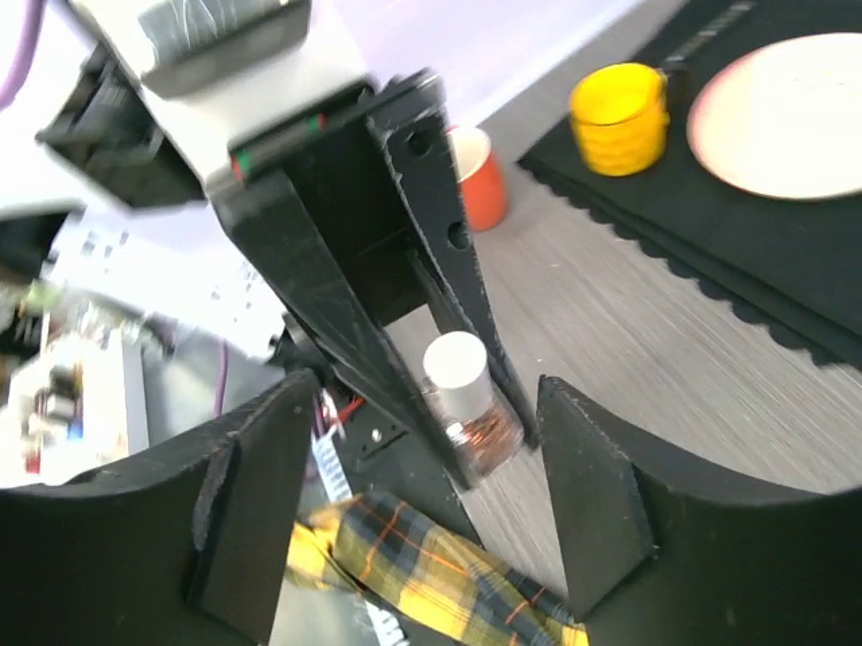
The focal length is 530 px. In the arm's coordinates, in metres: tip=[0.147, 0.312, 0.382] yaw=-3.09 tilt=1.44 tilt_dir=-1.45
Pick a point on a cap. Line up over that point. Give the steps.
Cap: at (455, 355)
Going straight down, the gripper lands at: (446, 406)
Offset right in the picture ≈ 0.014 m
Offset up in the picture ≈ 0.002 m
Picture right, in the arm's axes = (cos(yaw), sin(yaw)) = (cos(-3.09), sin(-3.09)) = (-0.999, -0.052)
Picture up, in the arm's axes = (-sin(yaw), cos(yaw)) = (0.052, -0.999)
Move = offset right · picture right + offset up · picture up = 0.014 · (-0.999, -0.052) + 0.002 · (0.052, -0.999) = (-0.014, -0.003) m
Goal = tip + move = (0.147, 0.312) + (-0.014, -0.003) = (0.133, 0.309) m
Length of the move = √((-0.014)² + (-0.003)²) = 0.014 m
Lined up before the move (within 0.02 m)? 0.014 < 0.02, so yes
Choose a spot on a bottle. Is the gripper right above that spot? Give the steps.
Bottle: at (482, 427)
Going straight down, the gripper lands at: (446, 406)
Offset right in the picture ≈ 0.008 m
Offset up in the picture ≈ -0.004 m
Picture right, in the arm's axes = (cos(yaw), sin(yaw)) = (cos(-3.09), sin(-3.09)) = (-0.999, -0.052)
Picture up, in the arm's axes = (-sin(yaw), cos(yaw)) = (0.052, -0.999)
Move = offset right · picture right + offset up · picture up = 0.008 · (-0.999, -0.052) + (-0.004) · (0.052, -0.999) = (-0.008, 0.004) m
Goal = tip + move = (0.147, 0.312) + (-0.008, 0.004) = (0.139, 0.316) m
Length of the move = √((-0.008)² + 0.004²) = 0.009 m
Lined up (within 0.02 m)? 0.009 < 0.02, so yes
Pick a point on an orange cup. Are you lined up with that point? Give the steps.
Orange cup: at (477, 168)
Going straight down, the gripper lands at: (446, 406)
Offset right in the picture ≈ -0.062 m, after correcting for the viewing angle (in raw pixels, the point is right of the landing spot)
Offset up in the picture ≈ 0.362 m
Picture right, in the arm's axes = (cos(yaw), sin(yaw)) = (cos(-3.09), sin(-3.09)) = (-0.999, -0.052)
Picture up, in the arm's axes = (-sin(yaw), cos(yaw)) = (0.052, -0.999)
Move = offset right · picture right + offset up · picture up = -0.062 · (-0.999, -0.052) + 0.362 · (0.052, -0.999) = (0.081, -0.358) m
Goal = tip + move = (0.147, 0.312) + (0.081, -0.358) = (0.228, -0.046) m
Length of the move = √(0.081² + (-0.358)²) = 0.367 m
Lined up (within 0.02 m)? 0.367 ≥ 0.02, so no
